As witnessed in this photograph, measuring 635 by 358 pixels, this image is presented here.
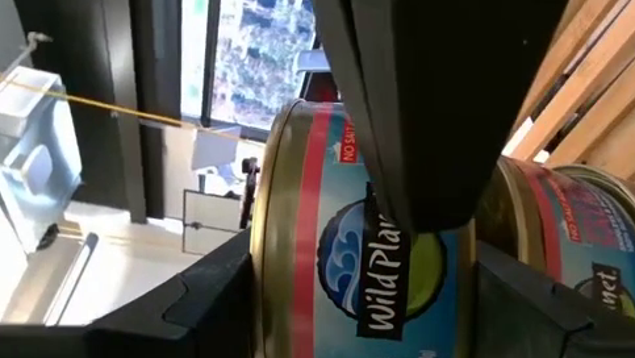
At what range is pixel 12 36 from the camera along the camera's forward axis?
3.264 m

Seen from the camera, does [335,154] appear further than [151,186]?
No

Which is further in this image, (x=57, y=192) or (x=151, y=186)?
(x=151, y=186)

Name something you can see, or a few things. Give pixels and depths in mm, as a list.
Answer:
- tin [352, 267]: 82 mm

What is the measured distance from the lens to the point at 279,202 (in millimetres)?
85

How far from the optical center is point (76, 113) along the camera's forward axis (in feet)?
12.363

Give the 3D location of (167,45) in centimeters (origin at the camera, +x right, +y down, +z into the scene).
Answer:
(-119.9, -107.0, 336.2)

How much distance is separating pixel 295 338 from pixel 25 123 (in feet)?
12.190

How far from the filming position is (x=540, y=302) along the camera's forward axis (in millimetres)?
66

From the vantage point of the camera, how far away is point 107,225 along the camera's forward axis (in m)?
4.584

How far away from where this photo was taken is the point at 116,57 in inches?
135.65

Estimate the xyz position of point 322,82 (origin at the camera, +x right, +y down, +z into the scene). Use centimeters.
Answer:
(2.9, -52.9, 231.4)

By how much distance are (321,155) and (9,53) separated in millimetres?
4125

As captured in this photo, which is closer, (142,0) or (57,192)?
(142,0)

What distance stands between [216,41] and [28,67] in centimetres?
161.7

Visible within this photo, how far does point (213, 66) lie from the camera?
3477mm

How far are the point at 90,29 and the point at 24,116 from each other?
83.4cm

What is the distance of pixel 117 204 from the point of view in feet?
14.847
